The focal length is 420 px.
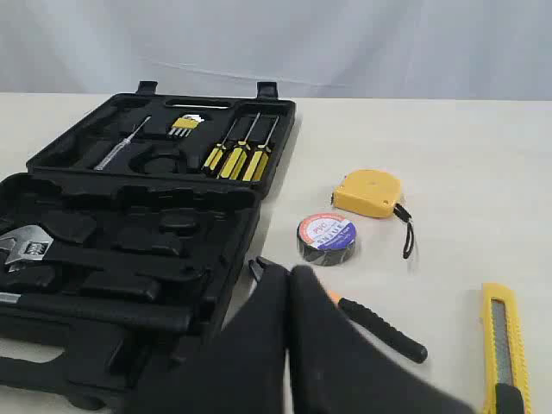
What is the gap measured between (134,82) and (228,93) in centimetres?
23.4

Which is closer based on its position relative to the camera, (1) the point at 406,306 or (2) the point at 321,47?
(1) the point at 406,306

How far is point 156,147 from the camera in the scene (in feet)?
1.71

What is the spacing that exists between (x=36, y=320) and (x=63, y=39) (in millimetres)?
895

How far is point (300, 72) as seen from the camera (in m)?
1.04

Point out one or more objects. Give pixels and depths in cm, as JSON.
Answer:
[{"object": "yellow tape measure", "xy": [367, 192], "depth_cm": 42.2}, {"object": "wrench", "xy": [26, 246], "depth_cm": 36.7}, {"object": "dark tape roll", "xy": [325, 238], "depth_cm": 37.2}, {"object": "black toolbox", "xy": [54, 145], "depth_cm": 51.9}, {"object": "orange-and-black pliers", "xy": [380, 325], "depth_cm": 31.5}]

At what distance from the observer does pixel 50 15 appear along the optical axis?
978 mm

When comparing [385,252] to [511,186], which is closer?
[385,252]

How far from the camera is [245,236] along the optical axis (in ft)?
1.24

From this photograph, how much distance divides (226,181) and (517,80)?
2.869 feet

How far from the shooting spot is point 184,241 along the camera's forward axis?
15.28 inches

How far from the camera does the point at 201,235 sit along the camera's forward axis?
39.4cm

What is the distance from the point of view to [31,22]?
3.242 ft

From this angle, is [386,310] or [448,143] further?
[448,143]

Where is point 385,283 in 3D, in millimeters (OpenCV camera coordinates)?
(90, 77, 351)

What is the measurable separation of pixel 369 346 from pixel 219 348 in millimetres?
27

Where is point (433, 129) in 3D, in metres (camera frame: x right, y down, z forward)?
(0.211, -0.081, 0.570)

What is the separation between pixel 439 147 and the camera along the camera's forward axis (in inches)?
20.90
